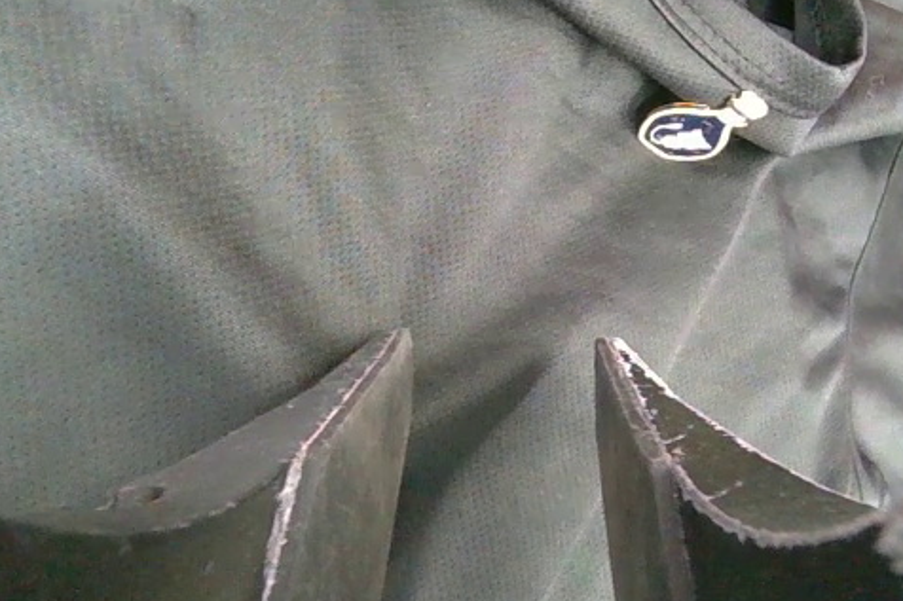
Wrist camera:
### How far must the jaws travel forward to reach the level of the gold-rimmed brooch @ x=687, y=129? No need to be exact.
roughly 6 centimetres

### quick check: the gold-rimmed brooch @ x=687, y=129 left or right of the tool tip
right

